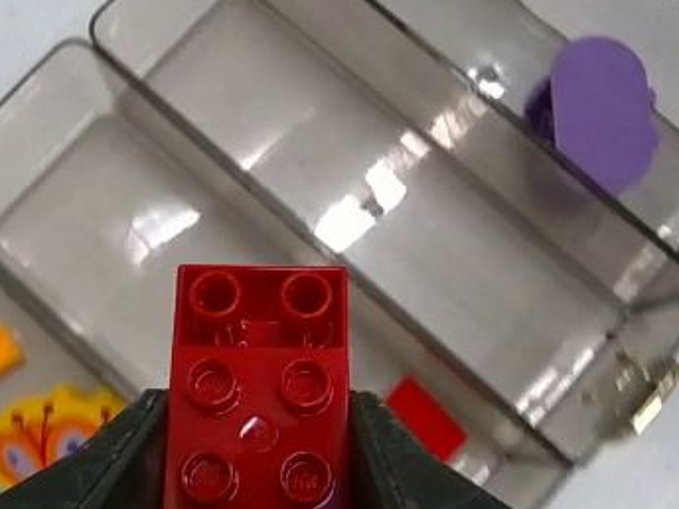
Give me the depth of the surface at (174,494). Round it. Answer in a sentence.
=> It's about 12 centimeters away.
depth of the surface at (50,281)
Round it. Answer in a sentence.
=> The surface at (50,281) sits about 31 centimeters away.
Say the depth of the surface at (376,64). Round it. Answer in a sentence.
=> I'd estimate 32 centimeters.
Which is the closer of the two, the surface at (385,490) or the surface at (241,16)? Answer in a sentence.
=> The surface at (385,490) is in front.
